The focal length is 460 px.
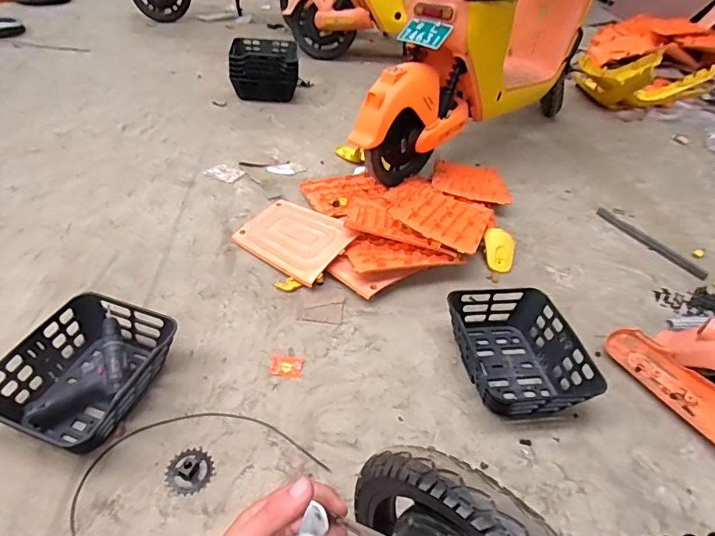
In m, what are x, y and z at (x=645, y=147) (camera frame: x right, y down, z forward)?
(1.342, -0.565, 2.225)

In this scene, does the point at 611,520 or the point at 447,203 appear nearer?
the point at 611,520

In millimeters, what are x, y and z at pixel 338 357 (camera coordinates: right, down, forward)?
(-47, 216, 1104)

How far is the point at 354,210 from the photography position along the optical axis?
1.451 m

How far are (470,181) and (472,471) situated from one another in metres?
1.368

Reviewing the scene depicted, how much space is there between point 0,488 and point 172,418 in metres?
0.304

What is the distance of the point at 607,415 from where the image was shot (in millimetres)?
1063

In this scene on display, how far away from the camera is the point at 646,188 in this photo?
1.940 m

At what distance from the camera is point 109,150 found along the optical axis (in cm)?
169.8

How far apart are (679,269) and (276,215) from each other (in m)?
1.321

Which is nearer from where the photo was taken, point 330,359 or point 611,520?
point 611,520

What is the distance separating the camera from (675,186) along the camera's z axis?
1996 millimetres

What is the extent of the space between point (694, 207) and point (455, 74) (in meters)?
1.145

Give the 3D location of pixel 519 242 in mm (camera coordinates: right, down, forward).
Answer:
(526, -85, 1535)

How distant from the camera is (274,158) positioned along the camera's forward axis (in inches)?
70.41

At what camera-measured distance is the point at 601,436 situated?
102.9 centimetres

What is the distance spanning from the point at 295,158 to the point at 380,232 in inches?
24.71

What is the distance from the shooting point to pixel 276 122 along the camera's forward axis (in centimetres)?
199.8

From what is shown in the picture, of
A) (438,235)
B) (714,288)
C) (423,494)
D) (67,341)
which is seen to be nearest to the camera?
(423,494)

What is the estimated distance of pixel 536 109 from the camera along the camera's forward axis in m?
2.383

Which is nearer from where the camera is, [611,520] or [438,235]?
[611,520]

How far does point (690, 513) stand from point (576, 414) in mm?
250

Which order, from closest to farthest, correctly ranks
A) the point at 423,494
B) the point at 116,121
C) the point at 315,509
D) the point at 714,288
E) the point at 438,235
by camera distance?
the point at 315,509 < the point at 423,494 < the point at 438,235 < the point at 714,288 < the point at 116,121
